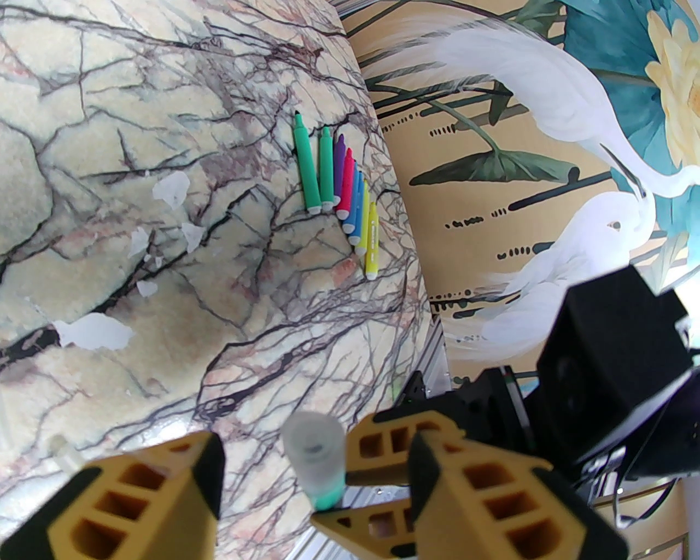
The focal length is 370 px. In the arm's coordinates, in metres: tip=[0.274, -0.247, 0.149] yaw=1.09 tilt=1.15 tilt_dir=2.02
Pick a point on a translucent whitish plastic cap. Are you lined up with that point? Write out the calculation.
Translucent whitish plastic cap: at (314, 442)
Spot straight below the gripper: (100, 402)
Offset right in the picture ~ -0.012 m, after correcting for the viewing angle (in raw pixels, the point is right of the landing spot)
Offset up in the picture ~ 0.001 m
Picture right, in the arm's axes = (cos(yaw), sin(yaw)) = (cos(1.09), sin(1.09)) = (0.462, 0.887)
Picture up, in the arm's axes = (-sin(yaw), cos(yaw)) = (-0.887, 0.462)
Move = offset right * picture right + offset up * picture up = -0.012 * (0.462, 0.887) + 0.001 * (-0.887, 0.462) = (-0.006, -0.010) m
Goal = tip + move = (0.274, -0.247) + (-0.006, -0.010) = (0.268, -0.257) m
Distance to move = sqrt((-0.006)**2 + (-0.010)**2) = 0.012 m
Lined up (within 0.02 m)? 0.012 < 0.02, so yes
